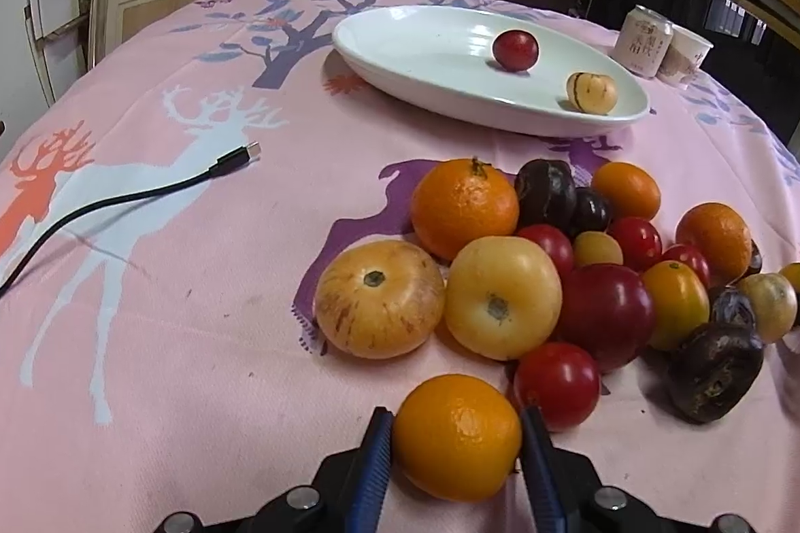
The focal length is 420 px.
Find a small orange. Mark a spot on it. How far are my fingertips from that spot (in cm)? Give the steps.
Where the fingertips would meet: at (454, 427), depth ≈ 13.1 cm
Small orange: at (456, 448), depth ≈ 10.5 cm
Ahead = object depth - fingertip depth = 10.5 - 13.1 = -2.6 cm
Right of the fingertips ≈ 0.1 cm
Down from the fingertips ≈ -0.1 cm
Total distance = √(ahead² + right² + down²) = √((-2.6)² + 0.1² + (-0.1)²) = 2.6 cm
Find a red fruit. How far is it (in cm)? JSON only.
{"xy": [515, 50], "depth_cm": 29.2}
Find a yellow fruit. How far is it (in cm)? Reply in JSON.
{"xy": [589, 91], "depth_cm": 26.5}
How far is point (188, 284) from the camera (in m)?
0.144
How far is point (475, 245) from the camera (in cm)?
14.0
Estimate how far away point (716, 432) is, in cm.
15.4
